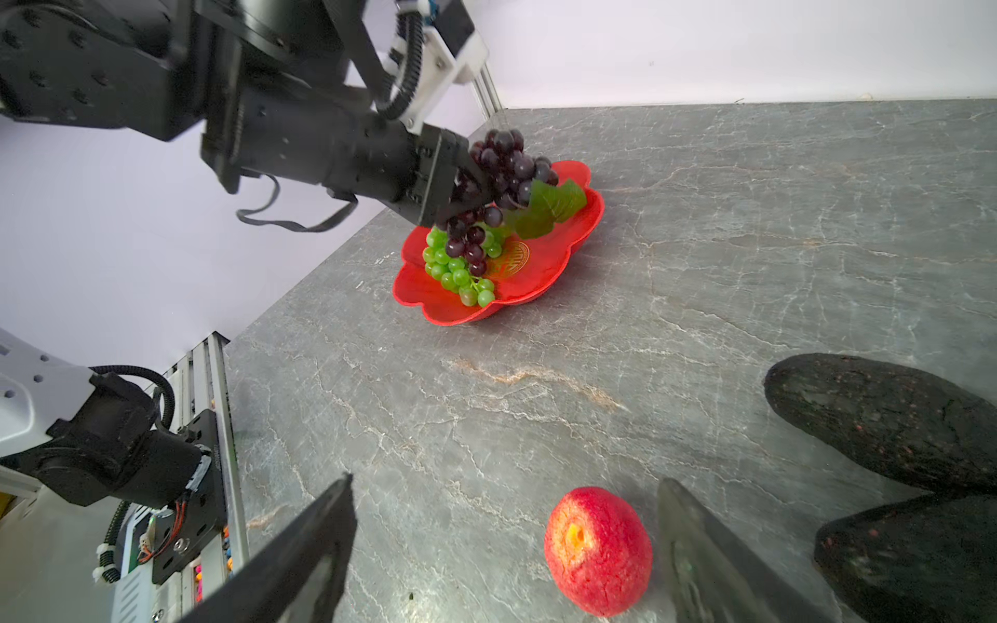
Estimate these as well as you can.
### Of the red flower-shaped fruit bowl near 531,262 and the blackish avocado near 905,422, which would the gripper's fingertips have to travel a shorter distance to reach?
blackish avocado

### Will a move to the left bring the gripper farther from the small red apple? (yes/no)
Yes

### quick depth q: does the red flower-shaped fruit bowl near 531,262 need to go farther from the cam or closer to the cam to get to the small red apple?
closer

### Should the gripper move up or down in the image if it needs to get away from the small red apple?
up

